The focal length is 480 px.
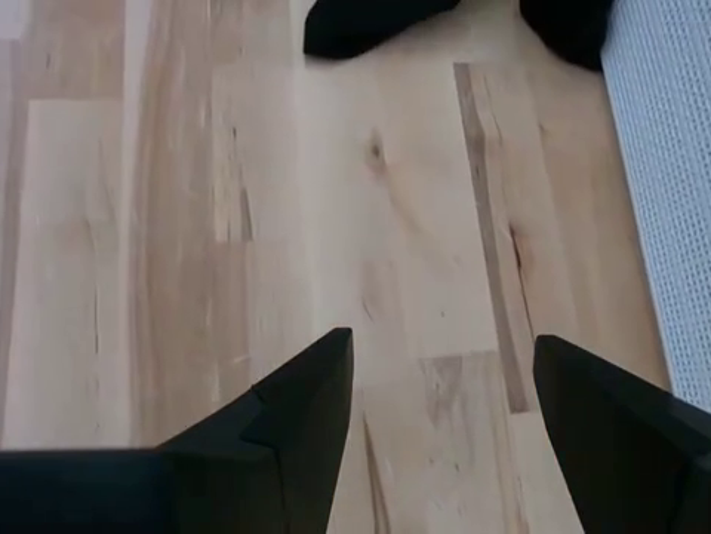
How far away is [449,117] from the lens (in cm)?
26.8

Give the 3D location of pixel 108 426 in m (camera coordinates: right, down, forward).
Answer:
(-0.107, 0.070, 0.219)

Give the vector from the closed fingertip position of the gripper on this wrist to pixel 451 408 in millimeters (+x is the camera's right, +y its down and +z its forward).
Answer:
(25, 48, 119)

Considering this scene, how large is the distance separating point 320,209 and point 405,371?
0.092 metres

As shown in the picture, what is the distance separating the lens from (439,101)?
27.1 cm

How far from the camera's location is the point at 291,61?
272 mm

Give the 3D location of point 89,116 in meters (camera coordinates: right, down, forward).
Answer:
(-0.135, -0.077, 0.258)

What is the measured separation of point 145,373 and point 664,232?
262mm

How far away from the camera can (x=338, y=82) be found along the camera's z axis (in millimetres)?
271

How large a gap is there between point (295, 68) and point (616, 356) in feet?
0.764

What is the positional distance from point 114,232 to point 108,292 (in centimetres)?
3.0

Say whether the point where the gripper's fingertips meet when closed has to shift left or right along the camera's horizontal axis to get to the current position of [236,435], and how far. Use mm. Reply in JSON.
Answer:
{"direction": "left", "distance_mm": 36}

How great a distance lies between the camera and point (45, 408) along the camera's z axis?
220 millimetres

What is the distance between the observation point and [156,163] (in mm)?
253

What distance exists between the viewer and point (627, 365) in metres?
0.236

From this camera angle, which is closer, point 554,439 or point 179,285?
point 554,439

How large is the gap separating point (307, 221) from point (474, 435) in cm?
13.3

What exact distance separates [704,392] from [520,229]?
11.7cm

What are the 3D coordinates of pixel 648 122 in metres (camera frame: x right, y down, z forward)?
(0.156, -0.077, 0.241)

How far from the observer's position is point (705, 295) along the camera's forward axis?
205mm

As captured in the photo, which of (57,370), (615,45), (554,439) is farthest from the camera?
(615,45)

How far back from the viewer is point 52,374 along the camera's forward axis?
0.224 meters

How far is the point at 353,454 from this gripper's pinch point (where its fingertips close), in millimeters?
132

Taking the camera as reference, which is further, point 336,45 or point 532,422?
point 336,45

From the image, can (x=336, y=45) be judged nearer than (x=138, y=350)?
No

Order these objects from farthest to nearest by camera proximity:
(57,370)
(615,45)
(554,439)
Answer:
(615,45), (57,370), (554,439)

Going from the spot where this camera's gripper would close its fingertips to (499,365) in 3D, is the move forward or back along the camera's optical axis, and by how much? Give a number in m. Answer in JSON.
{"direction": "forward", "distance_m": 0.126}
